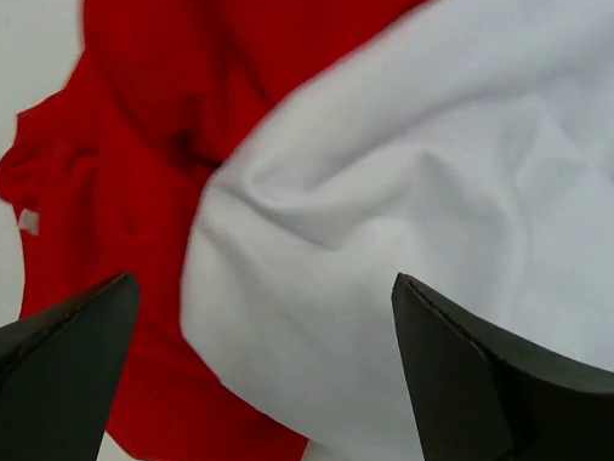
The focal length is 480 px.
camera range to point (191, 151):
9.7 inches
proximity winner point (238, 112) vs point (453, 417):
Point (453, 417)
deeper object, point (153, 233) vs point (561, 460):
Point (153, 233)
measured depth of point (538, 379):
2.8 inches
